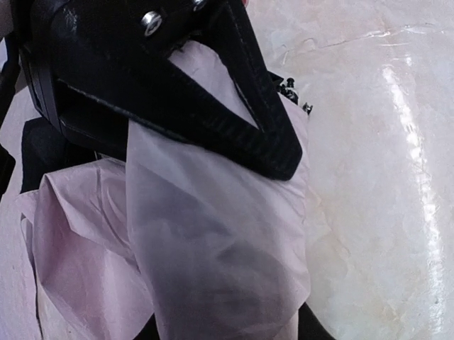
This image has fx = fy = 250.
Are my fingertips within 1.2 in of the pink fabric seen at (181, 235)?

nope

